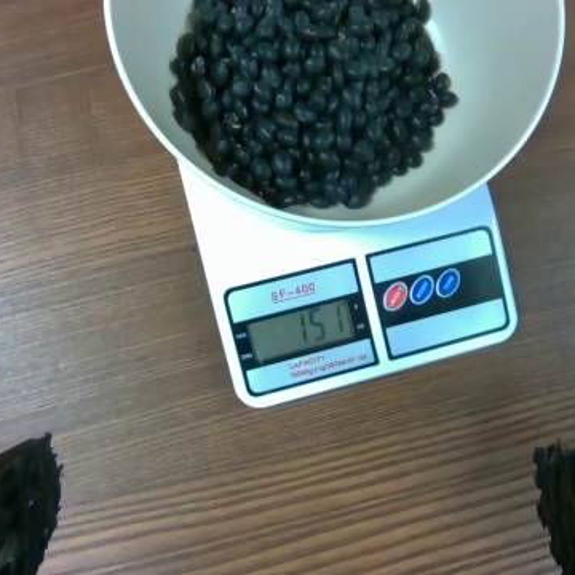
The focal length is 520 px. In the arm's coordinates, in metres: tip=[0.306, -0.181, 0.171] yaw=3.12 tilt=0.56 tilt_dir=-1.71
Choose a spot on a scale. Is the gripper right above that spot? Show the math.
Scale: pixel (347, 309)
Going straight down, the gripper lands at: (284, 388)
Error right in the image ≈ 0.031 m
Error up in the image ≈ 0.040 m
Image right, in the arm's axes = (cos(yaw), sin(yaw)) = (cos(3.12), sin(3.12)) = (-1.000, 0.022)
Image up, in the arm's axes = (-sin(yaw), cos(yaw)) = (-0.022, -1.000)
Move = error right × image right + error up × image up = 0.031 × (-1.000, 0.022) + 0.040 × (-0.022, -1.000) = (-0.032, -0.039) m
Goal = tip + move = (0.306, -0.181) + (-0.032, -0.039) = (0.274, -0.220) m
Length of the move = √((-0.032)² + (-0.039)²) = 0.050 m
Lined up (within 0.02 m)? 0.050 ≥ 0.02, so no
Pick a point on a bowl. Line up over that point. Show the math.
Bowl: pixel (499, 37)
Going straight down, the gripper lands at: (284, 388)
Error right in the image ≈ 0.089 m
Error up in the image ≈ 0.156 m
Image right, in the arm's axes = (cos(yaw), sin(yaw)) = (cos(3.12), sin(3.12)) = (-1.000, 0.022)
Image up, in the arm's axes = (-sin(yaw), cos(yaw)) = (-0.022, -1.000)
Move = error right × image right + error up × image up = 0.089 × (-1.000, 0.022) + 0.156 × (-0.022, -1.000) = (-0.092, -0.154) m
Goal = tip + move = (0.306, -0.181) + (-0.092, -0.154) = (0.214, -0.335) m
Length of the move = √((-0.092)² + (-0.154)²) = 0.179 m
Lined up before the move (within 0.02 m)? 0.179 ≥ 0.02, so no
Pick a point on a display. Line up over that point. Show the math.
Display: pixel (312, 328)
Going straight down, the gripper lands at: (284, 388)
Error right in the image ≈ 0.013 m
Error up in the image ≈ 0.030 m
Image right, in the arm's axes = (cos(yaw), sin(yaw)) = (cos(3.12), sin(3.12)) = (-1.000, 0.022)
Image up, in the arm's axes = (-sin(yaw), cos(yaw)) = (-0.022, -1.000)
Move = error right × image right + error up × image up = 0.013 × (-1.000, 0.022) + 0.030 × (-0.022, -1.000) = (-0.014, -0.030) m
Goal = tip + move = (0.306, -0.181) + (-0.014, -0.030) = (0.292, -0.211) m
Length of the move = √((-0.014)² + (-0.030)²) = 0.033 m
Lined up before the move (within 0.02 m)? 0.033 ≥ 0.02, so no
